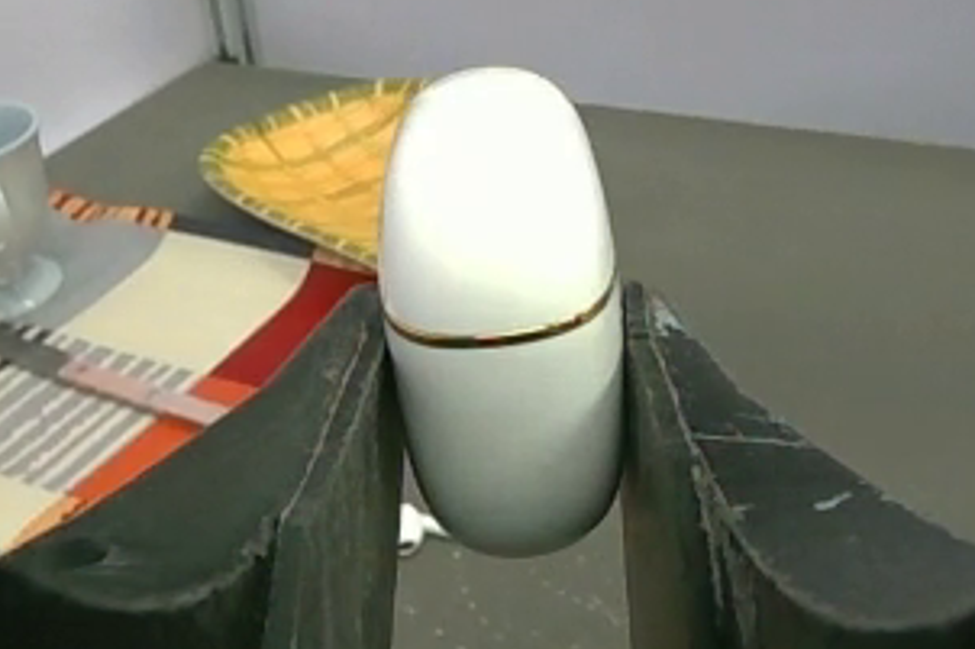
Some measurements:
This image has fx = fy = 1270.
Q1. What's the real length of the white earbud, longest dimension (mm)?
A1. 48

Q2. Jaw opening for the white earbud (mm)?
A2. 22

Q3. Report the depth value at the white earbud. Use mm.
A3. 112

